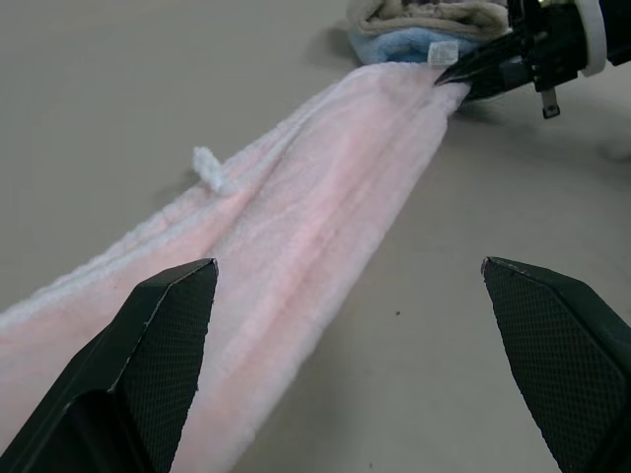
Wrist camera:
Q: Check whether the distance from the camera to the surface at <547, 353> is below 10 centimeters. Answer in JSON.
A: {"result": true}
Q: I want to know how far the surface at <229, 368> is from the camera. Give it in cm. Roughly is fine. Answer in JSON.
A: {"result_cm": 15}
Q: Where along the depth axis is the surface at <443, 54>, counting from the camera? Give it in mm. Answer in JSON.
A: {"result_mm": 345}
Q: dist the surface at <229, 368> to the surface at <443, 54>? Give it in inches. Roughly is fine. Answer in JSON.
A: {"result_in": 13}
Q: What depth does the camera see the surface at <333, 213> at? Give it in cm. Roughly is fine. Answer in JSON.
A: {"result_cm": 21}
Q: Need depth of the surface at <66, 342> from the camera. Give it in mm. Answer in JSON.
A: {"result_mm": 157}
